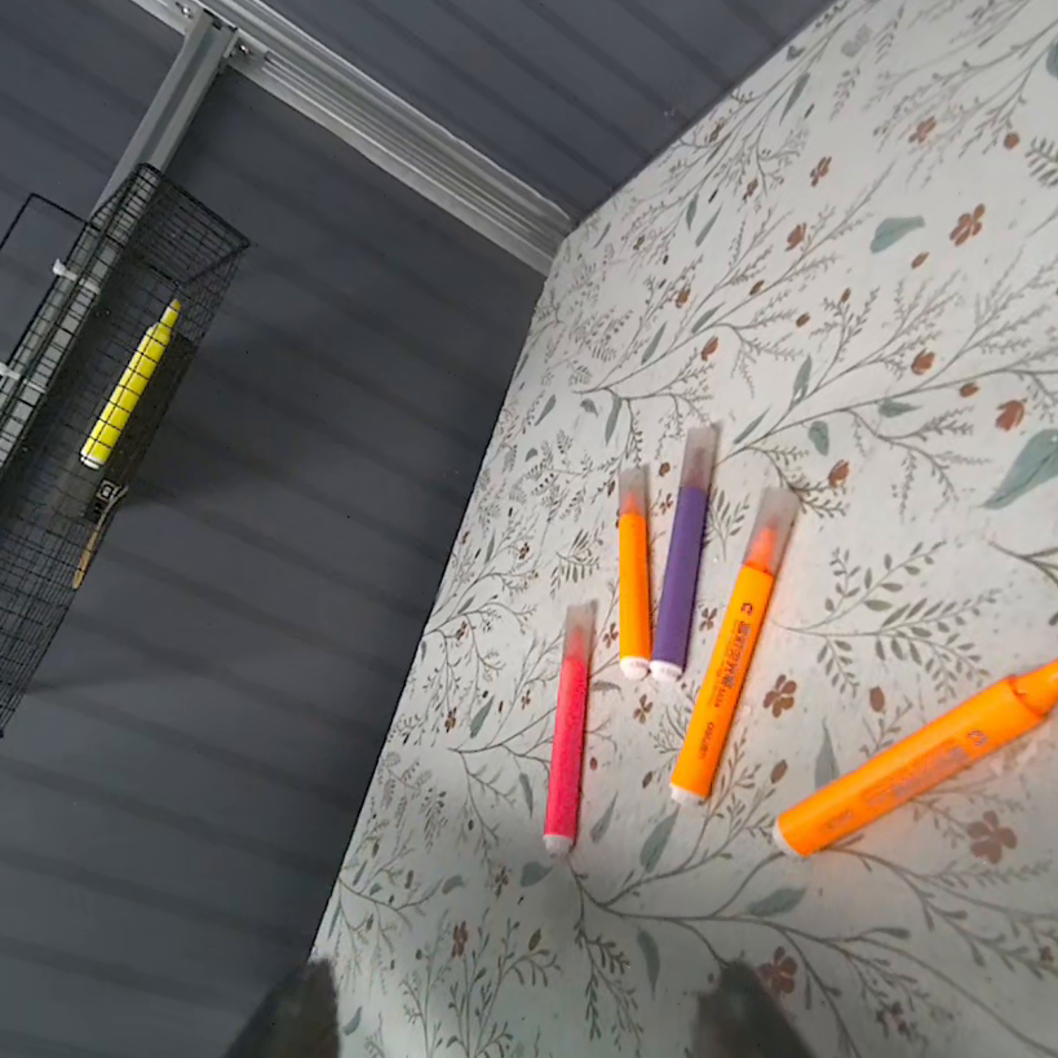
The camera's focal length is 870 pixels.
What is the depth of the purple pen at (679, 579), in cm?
45.0
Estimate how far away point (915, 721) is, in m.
0.29
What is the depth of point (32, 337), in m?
0.69
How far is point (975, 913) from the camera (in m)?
0.25
